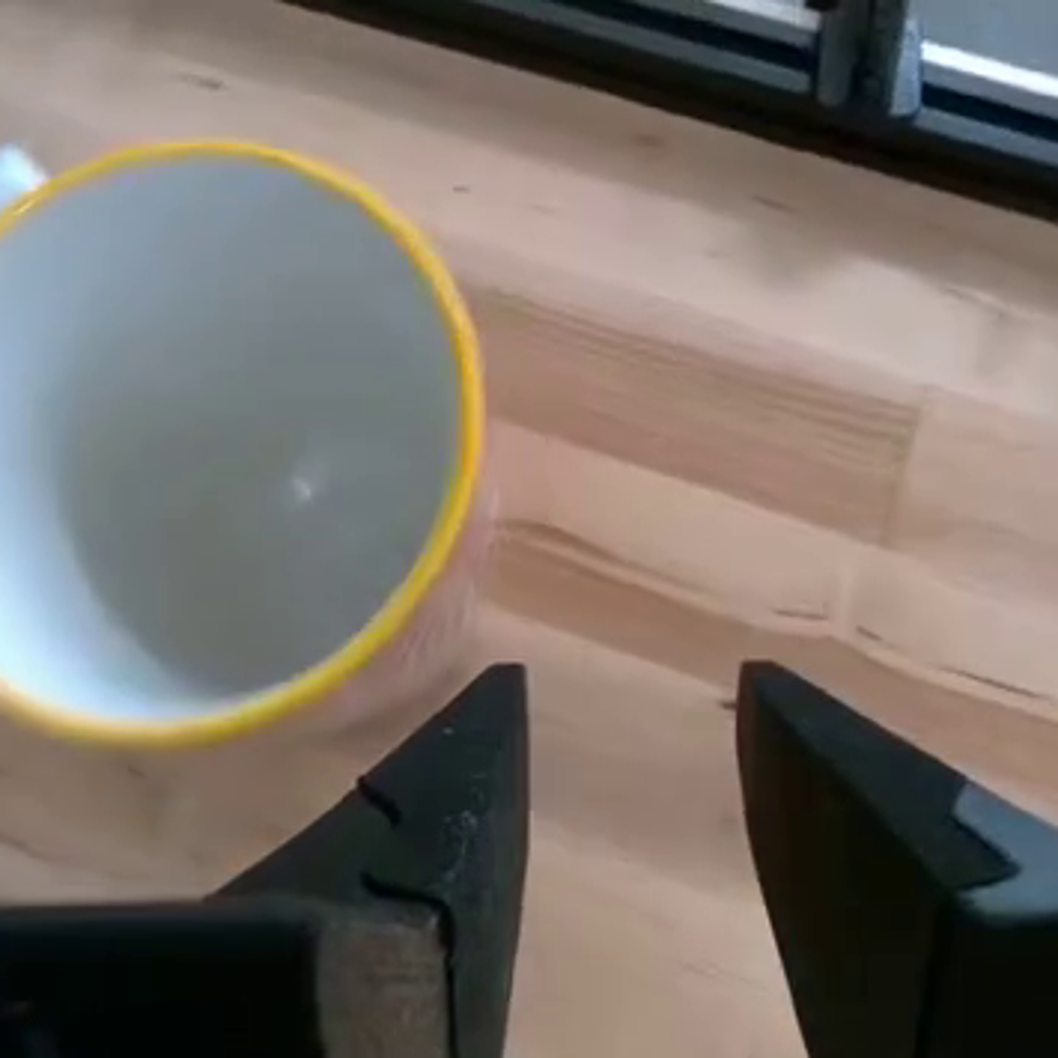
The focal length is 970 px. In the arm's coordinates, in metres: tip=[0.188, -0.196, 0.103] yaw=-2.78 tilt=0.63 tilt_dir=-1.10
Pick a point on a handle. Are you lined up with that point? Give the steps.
Handle: at (1, 180)
Where the gripper would land if lowered straight down: (636, 756)
Gap right in the picture ≈ -0.101 m
Gap up in the picture ≈ 0.085 m
Picture right, in the arm's axes = (cos(yaw), sin(yaw)) = (cos(-2.78), sin(-2.78)) = (-0.935, -0.354)
Picture up, in the arm's axes = (-sin(yaw), cos(yaw)) = (0.354, -0.935)
Move = gap right · picture right + gap up · picture up = -0.101 · (-0.935, -0.354) + 0.085 · (0.354, -0.935) = (0.125, -0.044) m
New position = tip + move = (0.188, -0.196) + (0.125, -0.044) = (0.313, -0.240) m
Distance to move = √(0.125² + (-0.044)²) = 0.133 m
Lined up (within 0.02 m)? 0.133 ≥ 0.02, so no
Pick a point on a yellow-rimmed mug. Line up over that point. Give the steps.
Yellow-rimmed mug: at (61, 475)
Where the gripper would land if lowered straight down: (636, 756)
Gap right in the picture ≈ -0.093 m
Gap up in the picture ≈ 0.040 m
Picture right, in the arm's axes = (cos(yaw), sin(yaw)) = (cos(-2.78), sin(-2.78)) = (-0.935, -0.354)
Picture up, in the arm's axes = (-sin(yaw), cos(yaw)) = (0.354, -0.935)
Move = gap right · picture right + gap up · picture up = -0.093 · (-0.935, -0.354) + 0.040 · (0.354, -0.935) = (0.101, -0.004) m
New position = tip + move = (0.188, -0.196) + (0.101, -0.004) = (0.289, -0.200) m
Distance to move = √(0.101² + (-0.004)²) = 0.101 m
Lined up already (within 0.02 m)? 0.101 ≥ 0.02, so no
